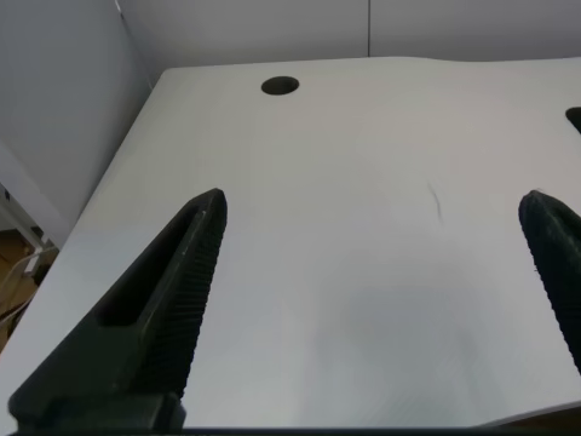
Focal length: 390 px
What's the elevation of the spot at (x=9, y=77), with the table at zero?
Its height is 13.8 centimetres.
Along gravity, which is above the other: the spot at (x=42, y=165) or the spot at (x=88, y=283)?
The spot at (x=42, y=165) is higher.
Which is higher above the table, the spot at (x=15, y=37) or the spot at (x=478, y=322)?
It's the spot at (x=15, y=37).
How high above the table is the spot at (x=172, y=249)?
Its height is 22.3 centimetres.
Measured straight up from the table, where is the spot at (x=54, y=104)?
It's 9.1 centimetres up.
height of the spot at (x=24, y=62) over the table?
Its height is 13.9 centimetres.
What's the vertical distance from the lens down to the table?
It's 29.4 centimetres up.
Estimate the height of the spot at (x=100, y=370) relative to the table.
Its height is 23.0 centimetres.
